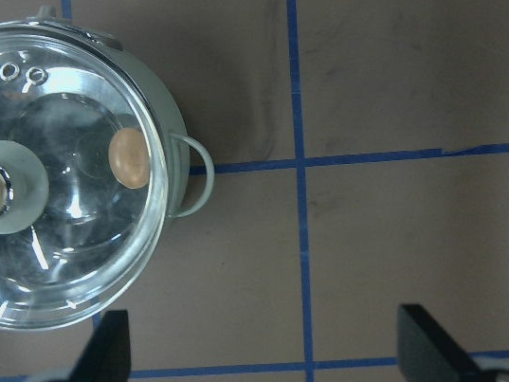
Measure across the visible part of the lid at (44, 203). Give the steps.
True span: about 24.8 cm
Opposite edges: (44, 24), (44, 327)
Span in pixels = 327 - 24 = 303 px
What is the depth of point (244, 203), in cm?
48.9
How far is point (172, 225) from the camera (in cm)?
49.5
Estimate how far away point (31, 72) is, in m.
0.384
